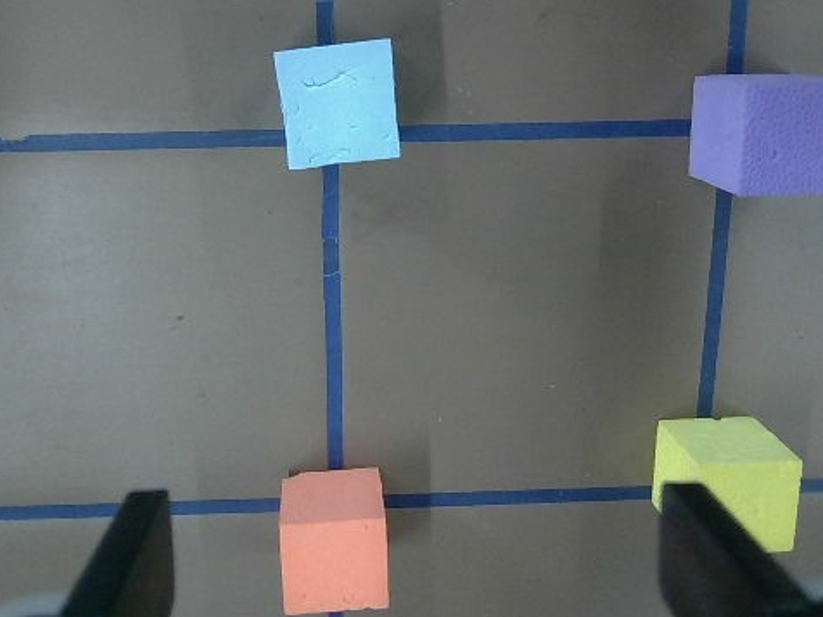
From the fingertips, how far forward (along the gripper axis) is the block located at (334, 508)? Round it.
29 centimeters

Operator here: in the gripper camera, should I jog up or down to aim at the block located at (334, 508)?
Down

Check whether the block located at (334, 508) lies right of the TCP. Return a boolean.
False

